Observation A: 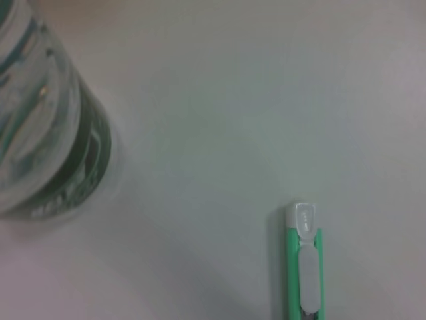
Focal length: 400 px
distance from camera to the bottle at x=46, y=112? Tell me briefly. Estimated at 9.5 cm.
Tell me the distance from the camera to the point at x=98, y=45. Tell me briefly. 20.0 cm or so.
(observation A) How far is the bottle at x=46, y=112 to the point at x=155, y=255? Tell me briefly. That's roughly 10.9 cm.
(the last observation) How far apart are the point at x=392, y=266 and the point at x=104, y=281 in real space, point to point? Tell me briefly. Best guess: 13.5 cm.
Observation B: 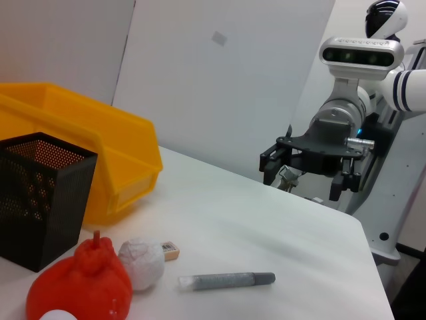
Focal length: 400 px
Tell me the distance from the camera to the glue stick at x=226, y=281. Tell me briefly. I'd estimate 45.9 cm.
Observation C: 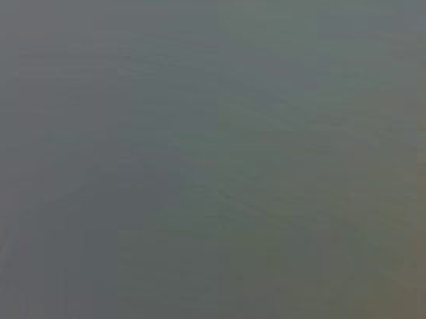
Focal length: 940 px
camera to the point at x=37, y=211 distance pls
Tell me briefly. Around 25.0 cm.
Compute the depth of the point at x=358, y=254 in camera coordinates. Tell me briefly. 34.6 cm from the camera.
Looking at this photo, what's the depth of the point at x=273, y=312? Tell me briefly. Estimated at 32.5 cm.
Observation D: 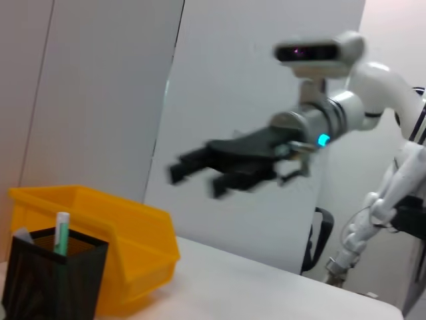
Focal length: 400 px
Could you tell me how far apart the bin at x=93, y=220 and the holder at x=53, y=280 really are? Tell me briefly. It comes to 11.4 cm.
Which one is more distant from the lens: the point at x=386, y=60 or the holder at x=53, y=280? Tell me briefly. The point at x=386, y=60 is further.
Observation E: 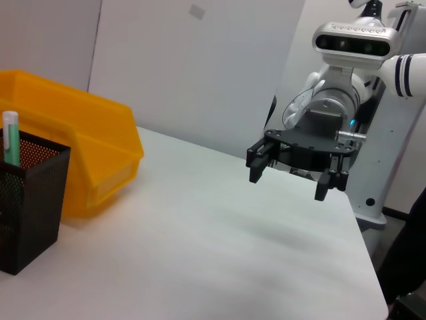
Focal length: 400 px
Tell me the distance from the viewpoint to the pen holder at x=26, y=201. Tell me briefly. The camera is 35.5 cm from the pen holder at x=26, y=201.
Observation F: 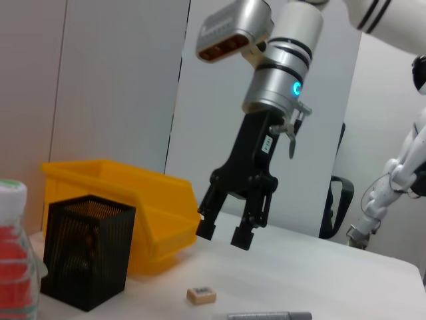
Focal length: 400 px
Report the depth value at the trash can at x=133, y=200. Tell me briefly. 54.0 cm.
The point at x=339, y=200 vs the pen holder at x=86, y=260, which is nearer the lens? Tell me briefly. The pen holder at x=86, y=260, I think.
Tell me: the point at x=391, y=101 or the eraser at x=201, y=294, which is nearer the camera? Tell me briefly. The eraser at x=201, y=294, I think.
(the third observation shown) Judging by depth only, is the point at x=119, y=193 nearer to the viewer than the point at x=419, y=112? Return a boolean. True
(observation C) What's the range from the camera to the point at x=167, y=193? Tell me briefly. It's roughly 27.7 cm from the lens.
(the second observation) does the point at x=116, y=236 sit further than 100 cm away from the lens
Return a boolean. False
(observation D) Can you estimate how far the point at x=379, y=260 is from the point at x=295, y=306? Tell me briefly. Just about 200.0 cm.
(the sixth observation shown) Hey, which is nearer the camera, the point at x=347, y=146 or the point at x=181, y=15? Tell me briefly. The point at x=181, y=15, it seems.
